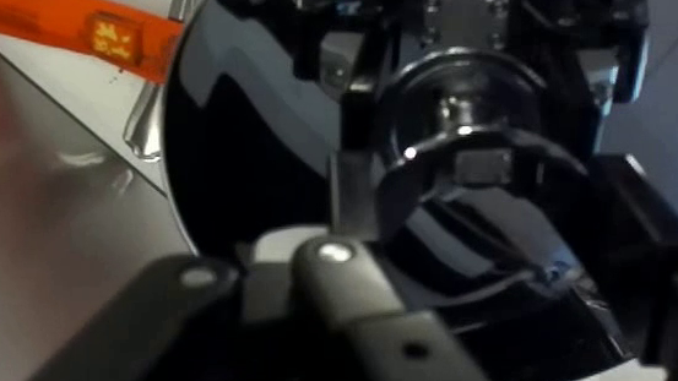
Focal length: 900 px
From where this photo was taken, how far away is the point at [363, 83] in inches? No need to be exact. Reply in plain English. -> I'd say 7 in.
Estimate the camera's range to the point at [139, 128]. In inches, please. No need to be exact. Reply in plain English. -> 13 in from the camera.
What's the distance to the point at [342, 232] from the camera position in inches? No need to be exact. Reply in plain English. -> That's 5 in.
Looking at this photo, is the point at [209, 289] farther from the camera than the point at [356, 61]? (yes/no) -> no
